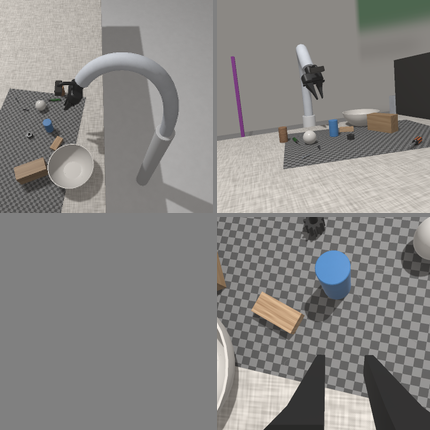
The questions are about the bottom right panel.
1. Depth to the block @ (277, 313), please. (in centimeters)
The camera is 27.1 centimeters from the block @ (277, 313).
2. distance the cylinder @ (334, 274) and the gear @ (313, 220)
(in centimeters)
Approximately 12.4 centimeters.
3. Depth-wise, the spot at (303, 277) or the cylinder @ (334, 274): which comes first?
The nearer one is the cylinder @ (334, 274).
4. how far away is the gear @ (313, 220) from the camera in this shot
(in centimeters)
Estimated at 28.9 centimeters.
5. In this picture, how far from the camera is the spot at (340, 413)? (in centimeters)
I'd estimate 26.3 centimeters.
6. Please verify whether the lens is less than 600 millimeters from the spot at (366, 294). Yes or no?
Yes.
